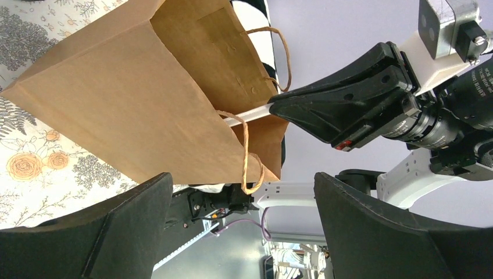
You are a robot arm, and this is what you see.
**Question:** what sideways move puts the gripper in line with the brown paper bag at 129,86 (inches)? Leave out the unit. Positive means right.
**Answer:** -4.6

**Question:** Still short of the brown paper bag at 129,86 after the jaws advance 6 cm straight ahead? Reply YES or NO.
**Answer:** YES

